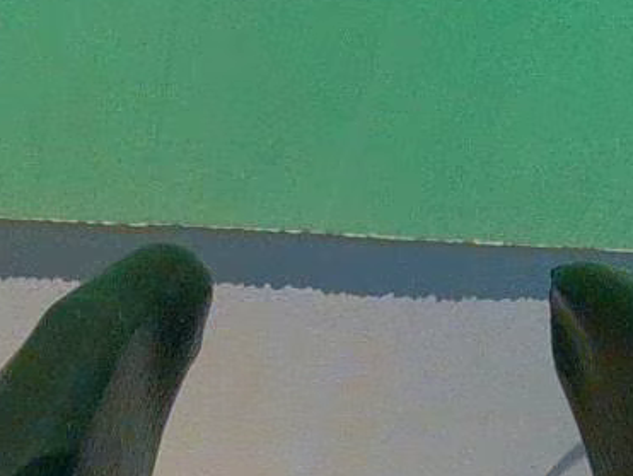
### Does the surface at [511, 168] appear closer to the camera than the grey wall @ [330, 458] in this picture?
yep

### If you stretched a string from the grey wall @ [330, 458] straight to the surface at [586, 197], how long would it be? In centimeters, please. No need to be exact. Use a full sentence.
In the real scene, the grey wall @ [330, 458] and the surface at [586, 197] are separated by 15 cm, point to point.

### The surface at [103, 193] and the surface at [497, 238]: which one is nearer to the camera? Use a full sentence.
The surface at [103, 193] and the surface at [497, 238] differ in depth, and the closer of them is the surface at [103, 193].

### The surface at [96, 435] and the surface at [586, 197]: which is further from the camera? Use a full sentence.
Of the two, the surface at [96, 435] and the surface at [586, 197], the farther is the surface at [586, 197].

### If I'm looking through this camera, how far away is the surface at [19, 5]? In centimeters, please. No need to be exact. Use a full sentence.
The depth of the surface at [19, 5] is 12 cm.

